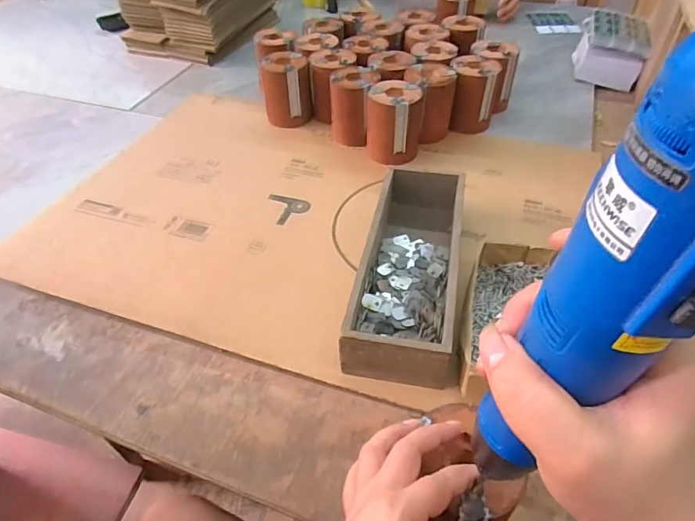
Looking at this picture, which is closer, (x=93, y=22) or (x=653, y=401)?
(x=653, y=401)

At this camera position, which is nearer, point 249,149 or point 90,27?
point 249,149

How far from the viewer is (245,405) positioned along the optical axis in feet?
1.522

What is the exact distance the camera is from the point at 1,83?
0.989m

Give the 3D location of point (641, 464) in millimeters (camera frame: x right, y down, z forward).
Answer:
(94, 65, 152)

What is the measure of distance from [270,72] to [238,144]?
12.3 centimetres

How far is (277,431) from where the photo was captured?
17.41 inches

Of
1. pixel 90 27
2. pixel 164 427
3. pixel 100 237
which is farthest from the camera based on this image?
pixel 90 27

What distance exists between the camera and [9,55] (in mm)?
1066

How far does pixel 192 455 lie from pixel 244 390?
0.248 ft

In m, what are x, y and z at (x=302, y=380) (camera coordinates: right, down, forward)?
(-0.046, 0.122, 0.481)

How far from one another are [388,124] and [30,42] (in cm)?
95.1

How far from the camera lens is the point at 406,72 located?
73.9 centimetres

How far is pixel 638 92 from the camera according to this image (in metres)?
0.867

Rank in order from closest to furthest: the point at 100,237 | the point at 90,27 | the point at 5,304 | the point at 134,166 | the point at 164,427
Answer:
the point at 164,427, the point at 5,304, the point at 100,237, the point at 134,166, the point at 90,27

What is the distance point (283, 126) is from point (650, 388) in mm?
732

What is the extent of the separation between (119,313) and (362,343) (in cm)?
28.3

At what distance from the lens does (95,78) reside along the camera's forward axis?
0.983 metres

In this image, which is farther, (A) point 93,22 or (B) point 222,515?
(A) point 93,22

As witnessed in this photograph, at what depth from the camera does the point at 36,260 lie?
58.1 centimetres

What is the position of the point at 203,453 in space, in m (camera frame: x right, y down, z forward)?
(-0.130, 0.173, 0.427)

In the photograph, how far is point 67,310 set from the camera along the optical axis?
553mm

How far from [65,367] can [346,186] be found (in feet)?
1.351
